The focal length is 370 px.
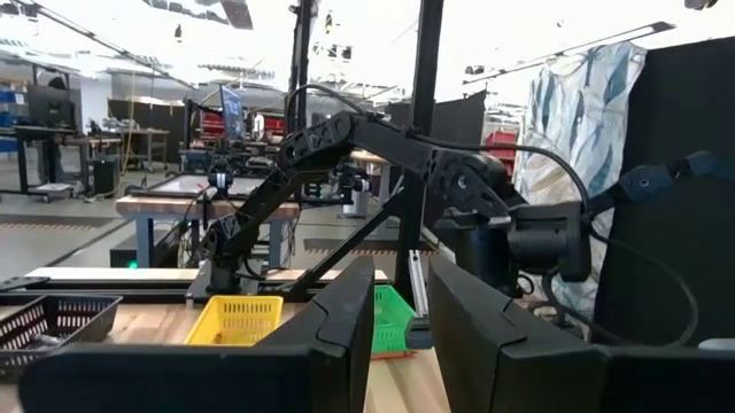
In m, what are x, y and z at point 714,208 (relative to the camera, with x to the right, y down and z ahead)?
(1.226, -0.005, 1.307)

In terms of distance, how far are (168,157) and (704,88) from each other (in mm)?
5263

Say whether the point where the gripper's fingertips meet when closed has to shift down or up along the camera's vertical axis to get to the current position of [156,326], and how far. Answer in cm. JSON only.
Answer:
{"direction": "down", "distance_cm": 17.2}

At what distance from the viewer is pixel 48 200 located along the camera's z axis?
485.8 cm

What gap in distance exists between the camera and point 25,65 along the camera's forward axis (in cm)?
443.7

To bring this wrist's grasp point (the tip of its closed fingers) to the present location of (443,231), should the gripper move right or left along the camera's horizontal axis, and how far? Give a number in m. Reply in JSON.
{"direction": "right", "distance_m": 0.072}

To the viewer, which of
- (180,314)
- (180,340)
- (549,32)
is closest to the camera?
(180,340)

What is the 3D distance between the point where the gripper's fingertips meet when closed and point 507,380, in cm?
5.5

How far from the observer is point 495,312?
0.226ft

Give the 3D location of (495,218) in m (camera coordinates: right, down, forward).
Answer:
(0.127, 0.009, 0.375)

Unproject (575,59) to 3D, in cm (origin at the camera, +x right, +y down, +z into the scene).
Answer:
(108.2, -79.1, 193.5)

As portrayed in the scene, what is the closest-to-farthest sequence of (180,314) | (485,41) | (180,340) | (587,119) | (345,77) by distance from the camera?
(180,340), (180,314), (587,119), (485,41), (345,77)

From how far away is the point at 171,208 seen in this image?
1602 mm

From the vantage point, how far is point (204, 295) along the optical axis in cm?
68.4

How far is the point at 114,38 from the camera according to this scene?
176.93 inches

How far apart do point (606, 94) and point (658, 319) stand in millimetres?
1004

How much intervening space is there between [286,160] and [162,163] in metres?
5.089

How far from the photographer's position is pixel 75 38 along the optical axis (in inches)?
173.32

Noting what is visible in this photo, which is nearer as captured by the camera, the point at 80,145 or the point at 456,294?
the point at 456,294

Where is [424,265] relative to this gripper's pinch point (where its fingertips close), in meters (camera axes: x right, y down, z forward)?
(0.102, 0.096, 0.658)

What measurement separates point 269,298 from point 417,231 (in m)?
0.316

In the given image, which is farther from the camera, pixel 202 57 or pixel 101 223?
pixel 202 57

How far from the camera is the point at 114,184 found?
496.1 centimetres

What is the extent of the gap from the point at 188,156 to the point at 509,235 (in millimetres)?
2749

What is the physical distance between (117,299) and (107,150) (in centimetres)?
543.0

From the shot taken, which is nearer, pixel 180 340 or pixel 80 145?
pixel 180 340

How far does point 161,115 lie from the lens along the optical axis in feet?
15.584
